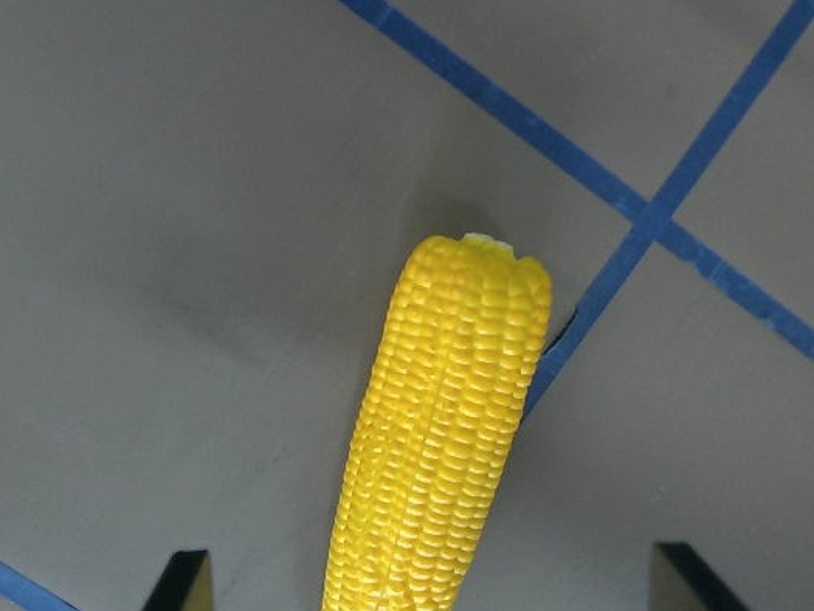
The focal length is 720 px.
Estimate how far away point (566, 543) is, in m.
0.269
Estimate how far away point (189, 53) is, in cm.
24.4
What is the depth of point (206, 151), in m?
0.247
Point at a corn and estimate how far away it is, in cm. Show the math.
Location: (469, 310)
Endpoints: (353, 441), (497, 482)
Span in the image = sqrt((497 - 353)^2 + (482 - 441)^2) = 150 px
Actual span: about 4.8 cm
Depth = focal length * actual span / span in the image = 720 * 4.8 / 150 = 23.0 cm
